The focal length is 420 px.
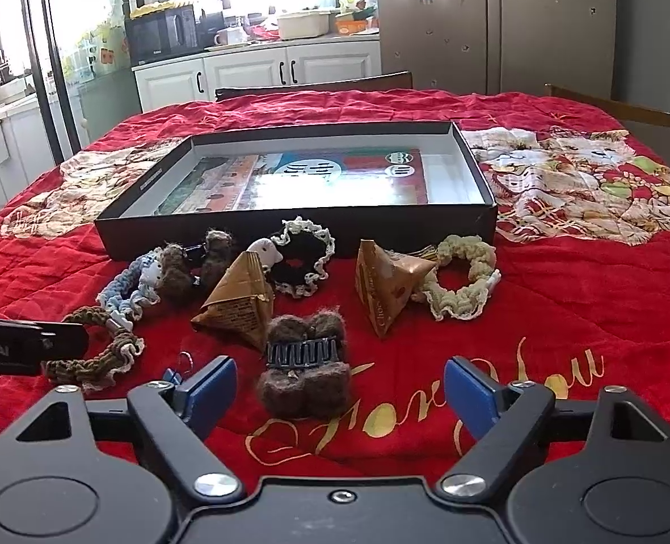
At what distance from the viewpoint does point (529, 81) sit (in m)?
1.334

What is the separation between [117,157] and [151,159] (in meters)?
0.082

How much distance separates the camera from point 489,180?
39.8cm

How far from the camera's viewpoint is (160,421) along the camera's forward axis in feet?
0.244

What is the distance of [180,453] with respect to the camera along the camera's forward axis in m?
0.064

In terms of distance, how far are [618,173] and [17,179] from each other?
328.3cm

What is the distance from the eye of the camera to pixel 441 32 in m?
1.314

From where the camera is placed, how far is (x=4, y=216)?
46.1cm

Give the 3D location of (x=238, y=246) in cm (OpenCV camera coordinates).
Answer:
(-7.2, -1.9, 31.0)

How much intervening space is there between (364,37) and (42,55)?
1.539 metres

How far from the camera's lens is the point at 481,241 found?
0.900ft

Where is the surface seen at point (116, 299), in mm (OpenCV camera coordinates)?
(-154, 20, 269)

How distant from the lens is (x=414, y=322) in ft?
0.809

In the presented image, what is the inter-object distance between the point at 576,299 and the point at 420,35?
140.5 cm

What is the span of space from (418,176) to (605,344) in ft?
0.817

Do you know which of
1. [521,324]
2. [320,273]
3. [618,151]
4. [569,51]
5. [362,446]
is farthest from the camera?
[569,51]

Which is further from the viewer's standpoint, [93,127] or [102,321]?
[93,127]

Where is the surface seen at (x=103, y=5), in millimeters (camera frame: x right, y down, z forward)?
(-1315, -1486, 1762)

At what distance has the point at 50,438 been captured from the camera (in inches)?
2.67

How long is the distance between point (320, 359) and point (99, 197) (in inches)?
16.49

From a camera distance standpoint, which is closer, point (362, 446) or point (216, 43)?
point (362, 446)

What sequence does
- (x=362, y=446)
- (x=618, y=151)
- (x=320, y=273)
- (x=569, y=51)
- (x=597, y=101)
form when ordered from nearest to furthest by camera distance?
(x=362, y=446) → (x=320, y=273) → (x=618, y=151) → (x=597, y=101) → (x=569, y=51)
